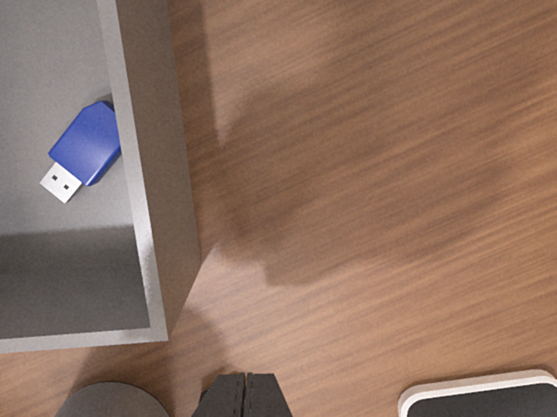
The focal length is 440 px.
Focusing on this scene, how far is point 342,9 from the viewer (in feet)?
0.530

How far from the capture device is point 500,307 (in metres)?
0.191

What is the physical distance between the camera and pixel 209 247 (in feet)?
0.601

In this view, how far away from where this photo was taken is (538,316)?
0.192m

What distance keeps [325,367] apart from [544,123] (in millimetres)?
135

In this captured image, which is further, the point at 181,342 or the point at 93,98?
the point at 181,342

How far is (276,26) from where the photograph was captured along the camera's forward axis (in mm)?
163

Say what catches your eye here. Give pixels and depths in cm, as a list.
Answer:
- plug (83, 151): 16.0 cm
- bin (91, 234): 17.8 cm

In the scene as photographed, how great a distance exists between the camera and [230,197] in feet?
0.585

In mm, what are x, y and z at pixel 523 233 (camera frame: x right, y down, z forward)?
(101, 10, 183)

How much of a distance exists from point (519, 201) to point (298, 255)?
3.63 inches

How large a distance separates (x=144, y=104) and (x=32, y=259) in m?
0.099

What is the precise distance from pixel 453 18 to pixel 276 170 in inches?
3.40

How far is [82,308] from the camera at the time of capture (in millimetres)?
143

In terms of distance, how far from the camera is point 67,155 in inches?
6.30

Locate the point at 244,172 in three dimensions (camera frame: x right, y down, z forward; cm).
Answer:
(-1.3, -1.4, 17.6)

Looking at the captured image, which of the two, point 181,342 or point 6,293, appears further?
point 181,342
